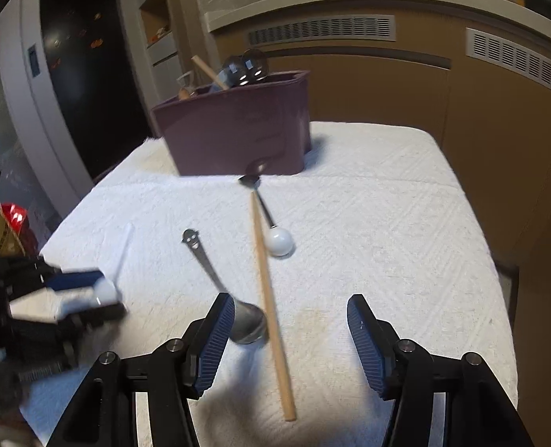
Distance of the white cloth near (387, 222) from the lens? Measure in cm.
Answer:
The white cloth near (387, 222) sits about 19.1 cm away.
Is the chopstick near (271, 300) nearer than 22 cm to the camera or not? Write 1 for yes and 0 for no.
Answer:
1
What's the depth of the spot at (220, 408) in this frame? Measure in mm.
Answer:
About 106 mm from the camera.
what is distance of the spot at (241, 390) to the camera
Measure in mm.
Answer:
Maybe 114 mm.
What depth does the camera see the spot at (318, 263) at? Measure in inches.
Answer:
6.8 in or so.
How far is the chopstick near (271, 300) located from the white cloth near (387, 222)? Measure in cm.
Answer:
11.6 cm
